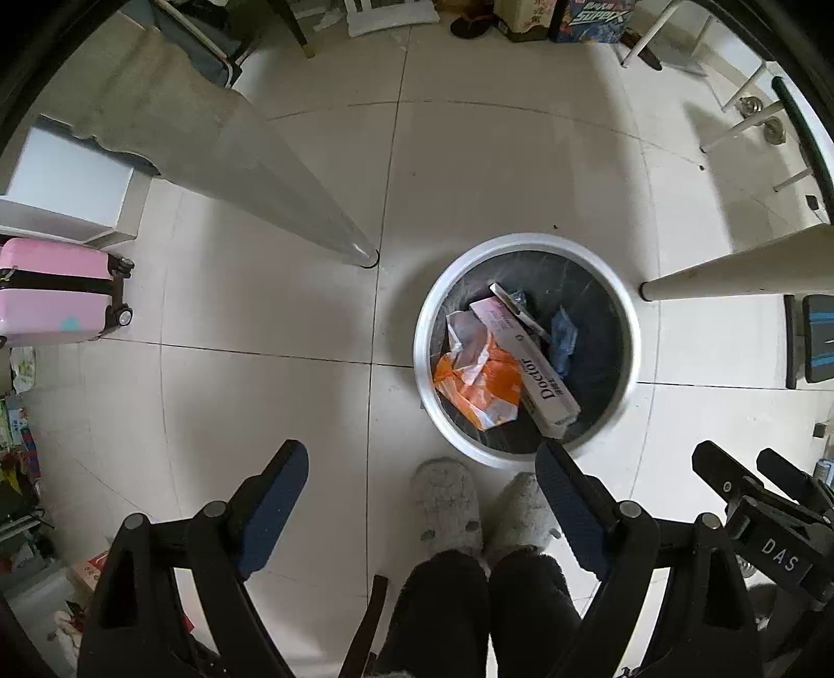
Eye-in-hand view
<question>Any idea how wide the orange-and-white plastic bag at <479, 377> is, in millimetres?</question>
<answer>Around 99 mm</answer>
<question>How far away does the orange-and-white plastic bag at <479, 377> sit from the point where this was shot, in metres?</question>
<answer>Around 0.304 m</answer>
